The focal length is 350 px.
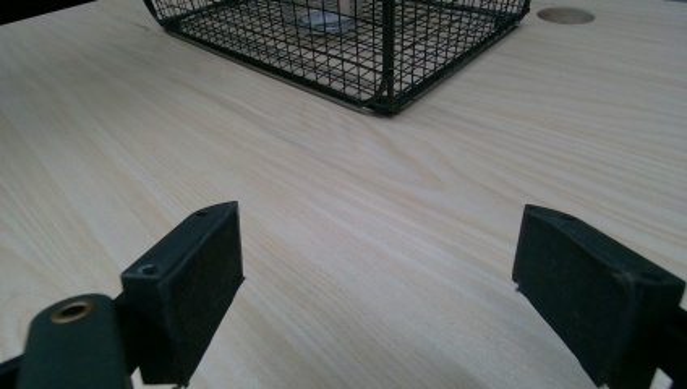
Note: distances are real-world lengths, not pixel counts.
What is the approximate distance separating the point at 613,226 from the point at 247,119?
21.4cm

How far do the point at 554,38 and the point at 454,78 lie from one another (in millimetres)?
114

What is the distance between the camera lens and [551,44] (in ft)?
0.942

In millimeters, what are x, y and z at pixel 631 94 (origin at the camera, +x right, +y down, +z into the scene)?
(187, -65, 226)

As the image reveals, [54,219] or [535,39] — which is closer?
[54,219]

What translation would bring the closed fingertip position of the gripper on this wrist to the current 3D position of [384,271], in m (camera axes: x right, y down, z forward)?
(0.009, 0.023, 0.035)

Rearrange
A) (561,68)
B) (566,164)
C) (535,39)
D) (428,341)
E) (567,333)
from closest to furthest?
(567,333), (428,341), (566,164), (561,68), (535,39)

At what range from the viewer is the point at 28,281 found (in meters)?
0.158

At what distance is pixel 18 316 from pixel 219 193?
0.096 m

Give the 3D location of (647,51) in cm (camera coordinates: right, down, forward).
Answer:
(23.2, -11.0, 26.5)

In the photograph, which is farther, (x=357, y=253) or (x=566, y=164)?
(x=566, y=164)

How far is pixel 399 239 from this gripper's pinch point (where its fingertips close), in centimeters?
5.0

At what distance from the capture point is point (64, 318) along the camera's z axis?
5.6cm

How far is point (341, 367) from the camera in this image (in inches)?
4.77

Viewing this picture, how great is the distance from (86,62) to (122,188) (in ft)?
0.737

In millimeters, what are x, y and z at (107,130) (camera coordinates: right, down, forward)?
(-165, -46, 246)

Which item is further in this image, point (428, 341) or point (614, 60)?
point (614, 60)

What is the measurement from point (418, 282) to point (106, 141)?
223mm

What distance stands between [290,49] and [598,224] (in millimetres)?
272

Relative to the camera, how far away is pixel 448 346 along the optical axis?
0.123 metres

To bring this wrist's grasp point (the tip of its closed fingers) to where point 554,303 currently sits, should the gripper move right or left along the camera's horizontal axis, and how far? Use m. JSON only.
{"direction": "right", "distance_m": 0.041}

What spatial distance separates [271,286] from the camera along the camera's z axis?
146mm

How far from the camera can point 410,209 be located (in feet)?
0.558

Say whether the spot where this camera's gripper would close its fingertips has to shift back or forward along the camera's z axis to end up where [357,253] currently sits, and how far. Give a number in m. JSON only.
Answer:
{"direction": "forward", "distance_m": 0.042}

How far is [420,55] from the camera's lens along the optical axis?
28.9 cm

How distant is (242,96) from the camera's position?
26.4 centimetres

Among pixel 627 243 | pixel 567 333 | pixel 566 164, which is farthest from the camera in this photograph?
pixel 566 164
